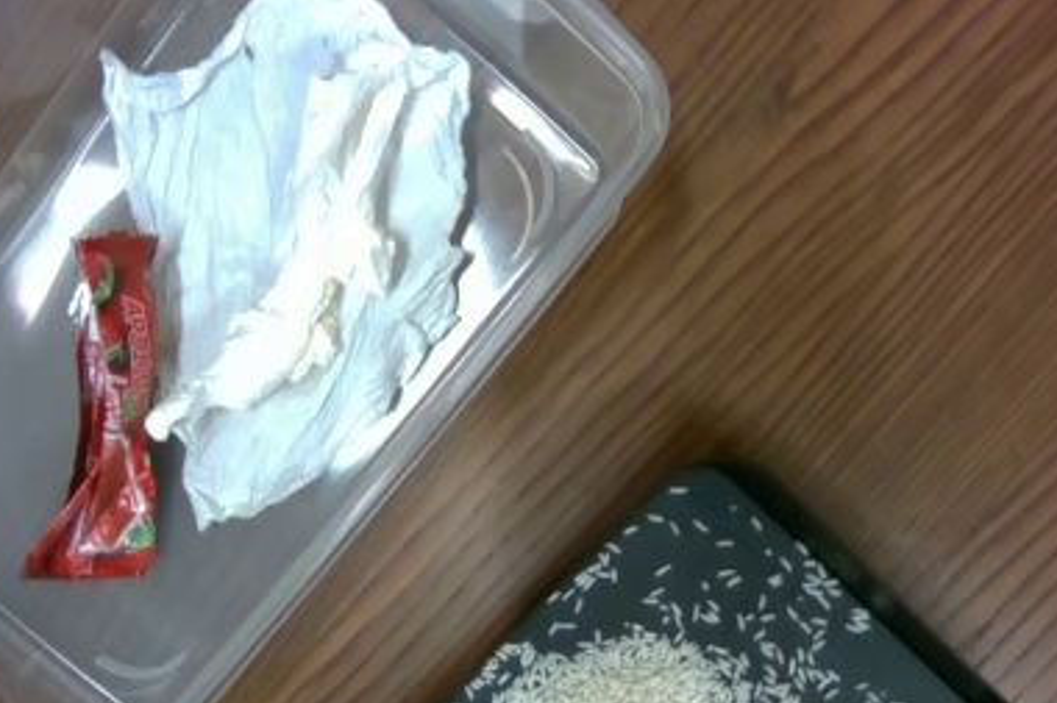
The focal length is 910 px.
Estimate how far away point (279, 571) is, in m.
0.360
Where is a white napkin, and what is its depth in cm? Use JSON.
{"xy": [290, 143], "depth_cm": 32.4}
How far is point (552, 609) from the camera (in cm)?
35.3
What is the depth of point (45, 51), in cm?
32.8
